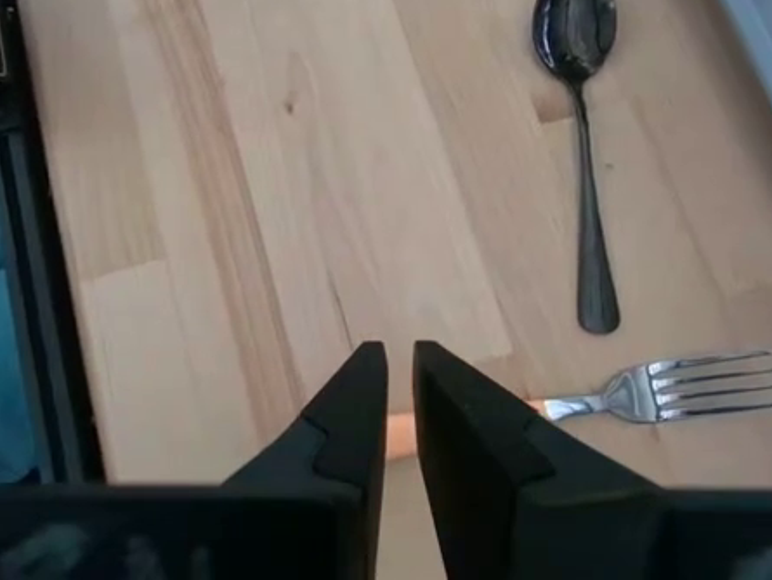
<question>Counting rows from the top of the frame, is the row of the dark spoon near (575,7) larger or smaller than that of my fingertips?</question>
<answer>Smaller</answer>
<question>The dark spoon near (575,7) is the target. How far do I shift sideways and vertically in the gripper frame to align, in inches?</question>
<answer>3.7 inches right, 3.1 inches up</answer>
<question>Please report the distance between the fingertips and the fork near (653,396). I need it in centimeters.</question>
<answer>17.5 centimeters</answer>
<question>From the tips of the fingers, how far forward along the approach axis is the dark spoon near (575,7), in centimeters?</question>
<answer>19.5 centimeters</answer>
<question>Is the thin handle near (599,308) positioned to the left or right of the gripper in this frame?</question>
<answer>Right</answer>
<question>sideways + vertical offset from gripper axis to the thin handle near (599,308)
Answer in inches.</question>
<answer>3.8 inches right, 1.8 inches down</answer>
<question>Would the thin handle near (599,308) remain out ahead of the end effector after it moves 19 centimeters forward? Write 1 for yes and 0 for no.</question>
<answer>0</answer>
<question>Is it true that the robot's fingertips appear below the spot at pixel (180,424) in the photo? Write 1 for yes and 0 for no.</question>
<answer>0</answer>
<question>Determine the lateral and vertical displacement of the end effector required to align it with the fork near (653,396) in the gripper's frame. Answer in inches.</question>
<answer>4.5 inches right, 3.0 inches down</answer>
